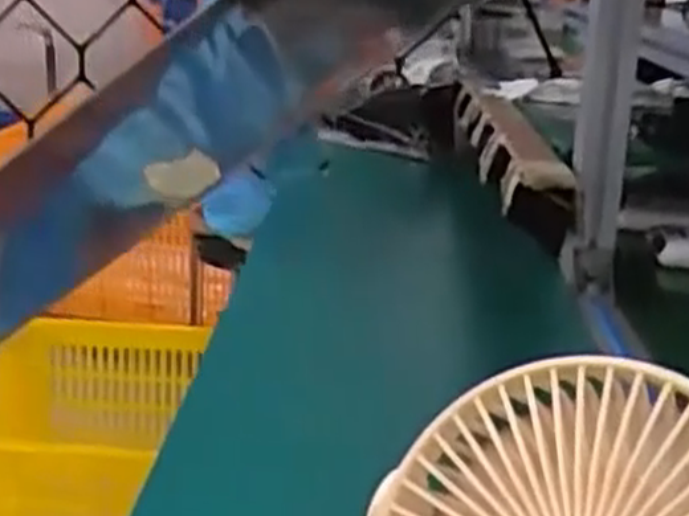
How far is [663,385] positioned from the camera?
329 millimetres

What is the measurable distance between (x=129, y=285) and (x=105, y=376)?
514mm

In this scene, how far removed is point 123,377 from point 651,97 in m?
0.989

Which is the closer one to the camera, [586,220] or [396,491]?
[396,491]

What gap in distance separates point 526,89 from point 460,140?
0.136 metres

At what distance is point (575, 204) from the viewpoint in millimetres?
898

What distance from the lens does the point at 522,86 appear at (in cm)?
133.6

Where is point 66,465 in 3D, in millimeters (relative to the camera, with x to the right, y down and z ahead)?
(-348, 261, 1354)

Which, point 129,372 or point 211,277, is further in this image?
point 211,277

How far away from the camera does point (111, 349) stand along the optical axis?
1726mm

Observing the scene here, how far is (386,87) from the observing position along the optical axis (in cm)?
148.6

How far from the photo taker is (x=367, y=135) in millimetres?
1447

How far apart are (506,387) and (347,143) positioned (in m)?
1.114

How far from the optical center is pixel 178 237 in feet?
7.459

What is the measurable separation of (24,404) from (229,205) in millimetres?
481

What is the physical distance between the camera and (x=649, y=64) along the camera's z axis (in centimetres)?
118.8

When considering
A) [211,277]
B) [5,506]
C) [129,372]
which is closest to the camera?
[5,506]

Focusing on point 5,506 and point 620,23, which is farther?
point 5,506

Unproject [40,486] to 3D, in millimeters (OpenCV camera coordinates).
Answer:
(-387, 291, 1373)

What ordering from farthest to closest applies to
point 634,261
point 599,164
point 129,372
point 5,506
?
point 129,372
point 5,506
point 634,261
point 599,164

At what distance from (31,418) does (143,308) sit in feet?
1.635

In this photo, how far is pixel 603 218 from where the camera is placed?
3.030 ft

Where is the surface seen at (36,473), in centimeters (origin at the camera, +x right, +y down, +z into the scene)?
(-38.9, 27.2, 136.3)
